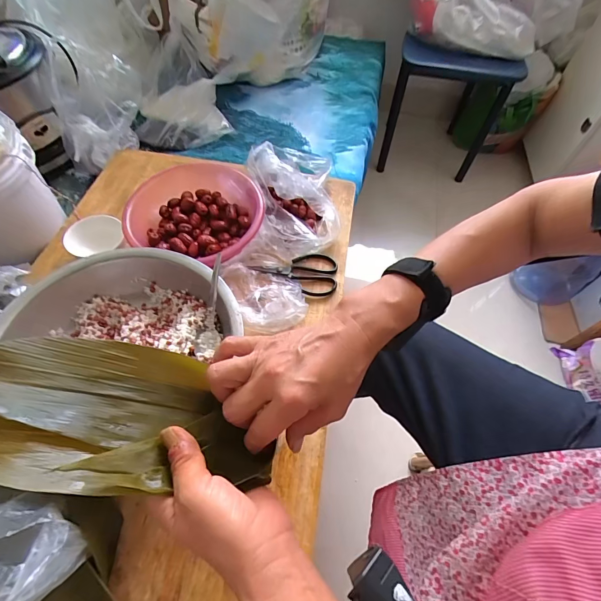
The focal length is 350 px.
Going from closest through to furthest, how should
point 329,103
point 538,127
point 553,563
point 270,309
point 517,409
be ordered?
1. point 553,563
2. point 517,409
3. point 270,309
4. point 329,103
5. point 538,127

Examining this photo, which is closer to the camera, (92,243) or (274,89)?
(92,243)

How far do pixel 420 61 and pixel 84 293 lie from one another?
3.704ft

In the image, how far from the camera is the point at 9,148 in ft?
1.751

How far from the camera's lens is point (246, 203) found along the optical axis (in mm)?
653

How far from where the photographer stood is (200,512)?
0.227 m

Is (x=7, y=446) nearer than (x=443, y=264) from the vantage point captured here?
Yes

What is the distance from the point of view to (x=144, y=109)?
862 mm

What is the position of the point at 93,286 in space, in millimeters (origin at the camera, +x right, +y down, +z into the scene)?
(-318, -21, 535)

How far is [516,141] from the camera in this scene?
57.87 inches

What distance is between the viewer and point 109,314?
1.770ft

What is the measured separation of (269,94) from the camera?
973mm

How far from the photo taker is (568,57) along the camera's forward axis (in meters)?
1.219

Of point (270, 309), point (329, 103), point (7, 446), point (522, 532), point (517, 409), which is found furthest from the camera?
point (329, 103)

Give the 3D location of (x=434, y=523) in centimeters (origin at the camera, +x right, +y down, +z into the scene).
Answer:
(15.4, 25.5, 39.9)

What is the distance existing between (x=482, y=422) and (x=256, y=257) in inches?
16.66

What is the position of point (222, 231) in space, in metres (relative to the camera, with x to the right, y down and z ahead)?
(-0.142, -0.125, 0.631)

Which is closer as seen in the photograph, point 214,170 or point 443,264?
point 443,264

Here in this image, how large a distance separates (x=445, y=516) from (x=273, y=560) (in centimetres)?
25.0

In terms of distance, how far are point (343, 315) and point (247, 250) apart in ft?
1.141

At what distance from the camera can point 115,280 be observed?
0.543 meters

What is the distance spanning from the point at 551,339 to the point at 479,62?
87.6cm

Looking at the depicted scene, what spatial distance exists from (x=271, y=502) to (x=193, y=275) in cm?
35.9
